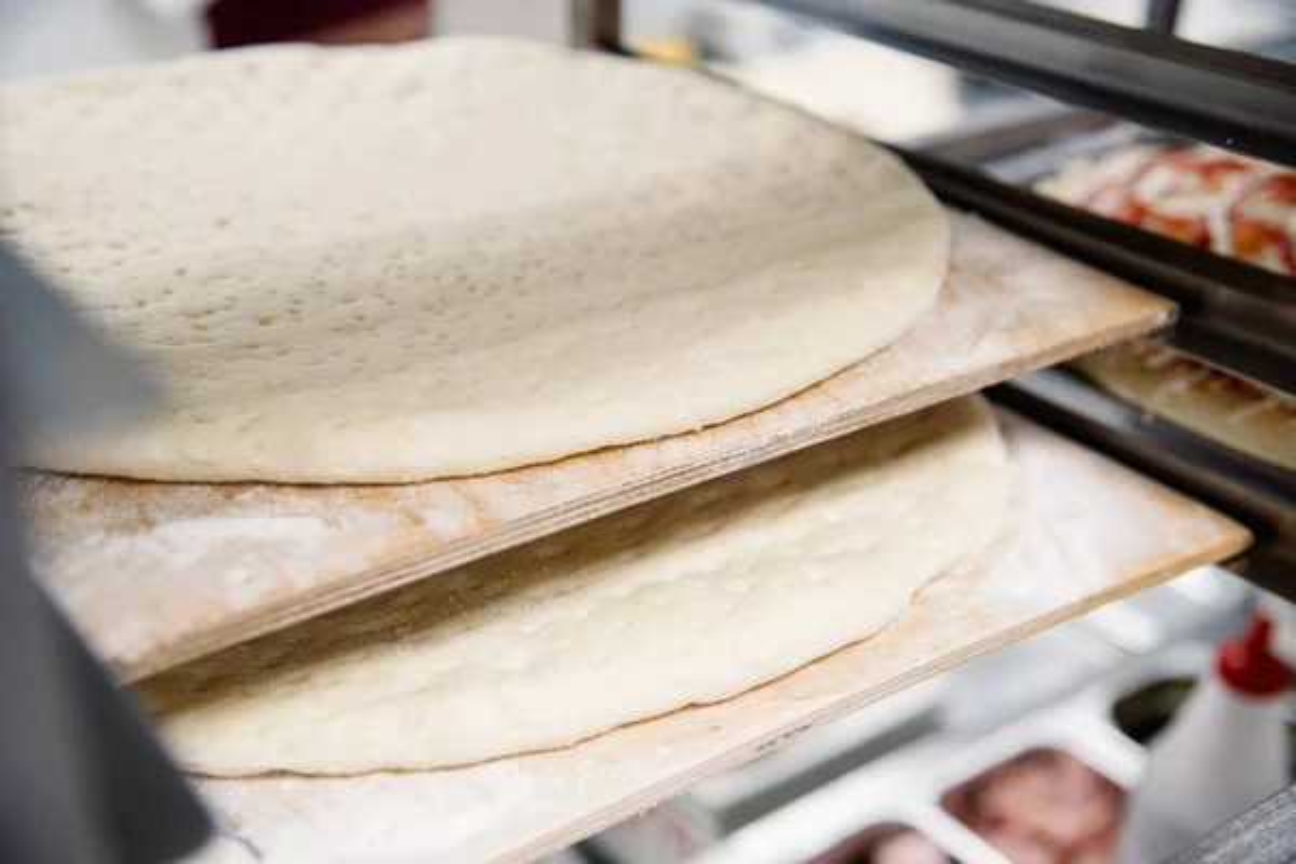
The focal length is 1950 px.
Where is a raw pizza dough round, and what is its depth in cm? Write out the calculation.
Location: (603, 612)
Edge pixels: (176, 748), (1005, 482)
Span in pixels = sqrt((1005 - 176)^2 + (748 - 482)^2) = 871 px
Physical span ≈ 34.3 cm
Distance = focal length * physical span / span in pixels = 1950 * 34.3 / 871 = 76.8 cm
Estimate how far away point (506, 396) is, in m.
0.735
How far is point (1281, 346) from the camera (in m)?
0.808
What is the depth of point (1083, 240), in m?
0.890
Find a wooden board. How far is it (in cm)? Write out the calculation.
Location: (407, 534)
Edge pixels: (70, 603), (1158, 301)
Span in pixels = sqrt((1158 - 70)^2 + (603 - 301)^2) = 1129 px
Physical span ≈ 39.4 cm
Distance = focal length * physical span / span in pixels = 1950 * 39.4 / 1129 = 68.1 cm
